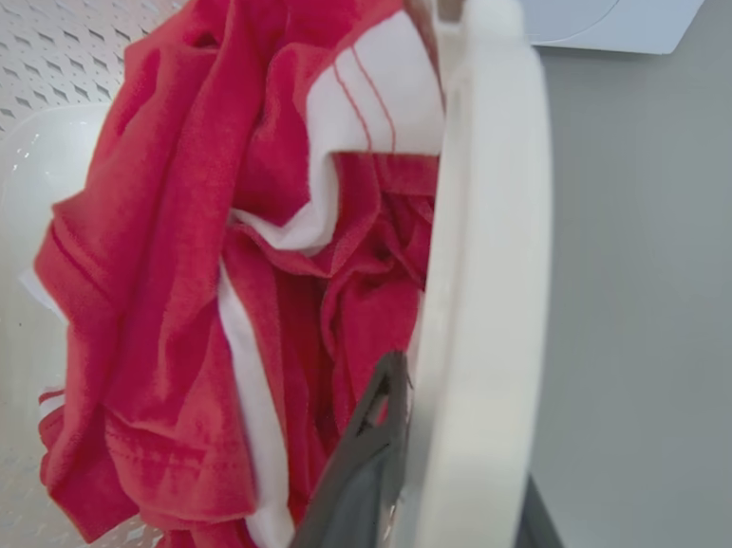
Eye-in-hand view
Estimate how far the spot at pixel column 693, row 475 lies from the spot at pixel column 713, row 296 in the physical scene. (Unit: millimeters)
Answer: 89
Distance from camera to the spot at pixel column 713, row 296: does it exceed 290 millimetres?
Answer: nope
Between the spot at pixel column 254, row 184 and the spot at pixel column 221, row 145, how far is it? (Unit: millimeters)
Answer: 14
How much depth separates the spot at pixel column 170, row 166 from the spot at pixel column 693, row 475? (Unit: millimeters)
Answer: 54
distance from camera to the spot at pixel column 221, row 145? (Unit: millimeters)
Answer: 149
